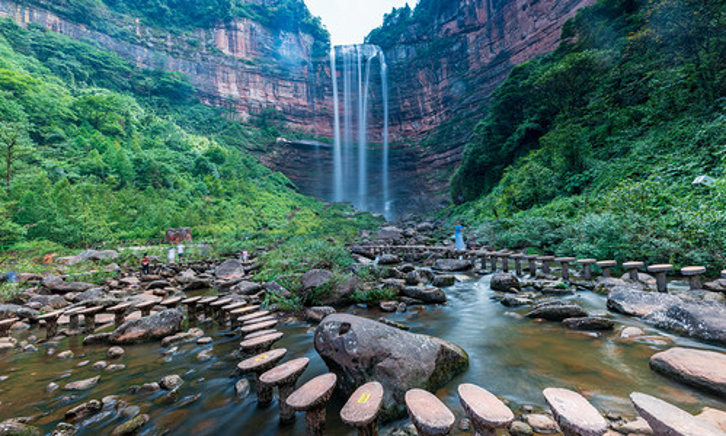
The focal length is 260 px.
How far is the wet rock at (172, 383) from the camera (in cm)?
338.5
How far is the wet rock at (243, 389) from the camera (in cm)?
323.2
